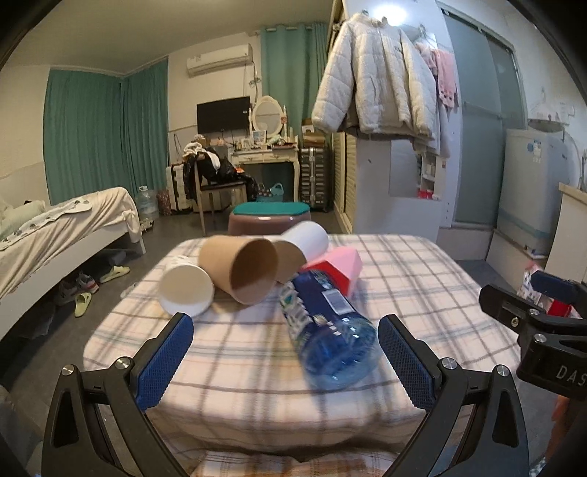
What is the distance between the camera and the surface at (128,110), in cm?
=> Around 248.6 cm.
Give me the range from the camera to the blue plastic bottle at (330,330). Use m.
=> Around 0.150 m.
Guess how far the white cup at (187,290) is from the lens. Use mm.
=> Around 260 mm.
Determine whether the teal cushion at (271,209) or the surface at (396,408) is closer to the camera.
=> The surface at (396,408).
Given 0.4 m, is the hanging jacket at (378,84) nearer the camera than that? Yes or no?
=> No.
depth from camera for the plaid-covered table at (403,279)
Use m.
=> Around 0.322 m.
